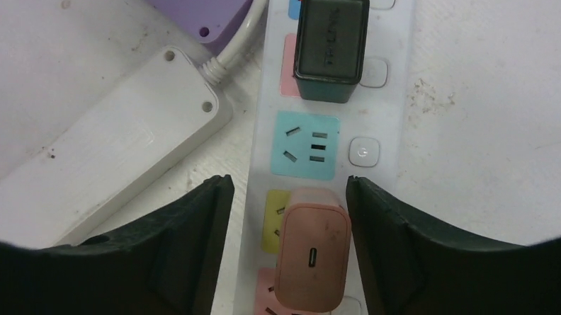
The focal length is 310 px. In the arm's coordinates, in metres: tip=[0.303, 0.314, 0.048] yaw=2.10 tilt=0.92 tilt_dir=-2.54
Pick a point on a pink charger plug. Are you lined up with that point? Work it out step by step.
Pink charger plug: at (313, 255)
Where the gripper would land, going straight down: (291, 180)
Error right in the image ≈ 0.013 m
Error up in the image ≈ -0.026 m
Image right, in the arm's axes = (cos(yaw), sin(yaw)) = (cos(2.10), sin(2.10)) = (-0.505, 0.863)
Image up, in the arm's axes = (-sin(yaw), cos(yaw)) = (-0.863, -0.505)
Move = error right × image right + error up × image up = 0.013 × (-0.505, 0.863) + (-0.026) × (-0.863, -0.505) = (0.016, 0.024) m
Target = tip + move = (0.303, 0.314) + (0.016, 0.024) = (0.319, 0.338) m
Distance to move = √(0.016² + 0.024²) = 0.029 m
Lined up (within 0.02 m)? 0.029 ≥ 0.02, so no
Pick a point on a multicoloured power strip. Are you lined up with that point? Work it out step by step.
Multicoloured power strip: at (393, 117)
Where the gripper would land, going straight down: (291, 180)
Error right in the image ≈ 0.053 m
Error up in the image ≈ 0.033 m
Image right, in the arm's axes = (cos(yaw), sin(yaw)) = (cos(2.10), sin(2.10)) = (-0.505, 0.863)
Image up, in the arm's axes = (-sin(yaw), cos(yaw)) = (-0.863, -0.505)
Move = error right × image right + error up × image up = 0.053 × (-0.505, 0.863) + 0.033 × (-0.863, -0.505) = (-0.055, 0.029) m
Target = tip + move = (0.303, 0.314) + (-0.055, 0.029) = (0.248, 0.343) m
Distance to move = √((-0.055)² + 0.029²) = 0.062 m
Lined up (within 0.02 m)? 0.062 ≥ 0.02, so no
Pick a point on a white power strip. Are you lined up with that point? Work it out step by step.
White power strip: at (124, 138)
Where the gripper would land, going straight down: (291, 180)
Error right in the image ≈ -0.094 m
Error up in the image ≈ 0.023 m
Image right, in the arm's axes = (cos(yaw), sin(yaw)) = (cos(2.10), sin(2.10)) = (-0.505, 0.863)
Image up, in the arm's axes = (-sin(yaw), cos(yaw)) = (-0.863, -0.505)
Move = error right × image right + error up × image up = -0.094 × (-0.505, 0.863) + 0.023 × (-0.863, -0.505) = (0.028, -0.093) m
Target = tip + move = (0.303, 0.314) + (0.028, -0.093) = (0.331, 0.221) m
Distance to move = √(0.028² + (-0.093)²) = 0.097 m
Lined up (within 0.02 m)? 0.097 ≥ 0.02, so no
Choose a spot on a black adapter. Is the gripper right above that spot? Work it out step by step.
Black adapter: at (329, 42)
Where the gripper would land, going straight down: (291, 180)
Error right in the image ≈ 0.019 m
Error up in the image ≈ 0.055 m
Image right, in the arm's axes = (cos(yaw), sin(yaw)) = (cos(2.10), sin(2.10)) = (-0.505, 0.863)
Image up, in the arm's axes = (-sin(yaw), cos(yaw)) = (-0.863, -0.505)
Move = error right × image right + error up × image up = 0.019 × (-0.505, 0.863) + 0.055 × (-0.863, -0.505) = (-0.057, -0.011) m
Target = tip + move = (0.303, 0.314) + (-0.057, -0.011) = (0.246, 0.303) m
Distance to move = √((-0.057)² + (-0.011)²) = 0.058 m
Lined up (within 0.02 m)? 0.058 ≥ 0.02, so no
